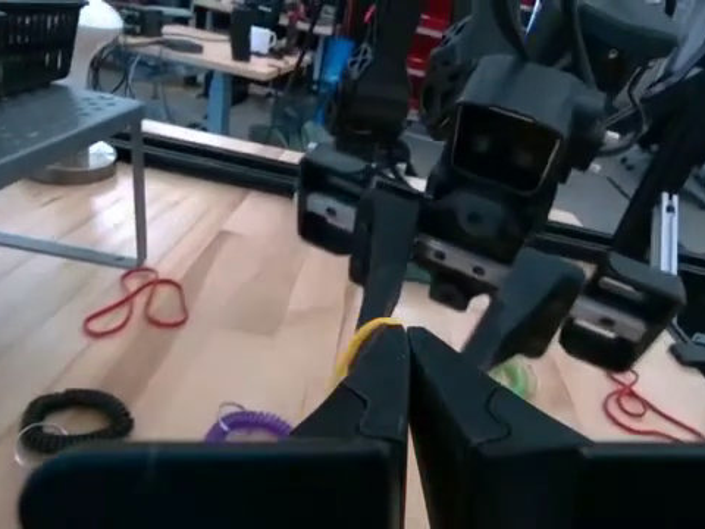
Which of these two is further from the camera: the spot at pixel (x=140, y=27), the spot at pixel (x=323, y=325)?
The spot at pixel (x=140, y=27)
Quick check: how far is the spot at pixel (x=140, y=27) from the spot at pixel (x=319, y=431)?
2220 mm
How far from the camera would you say the spot at pixel (x=71, y=404) is?
269 mm
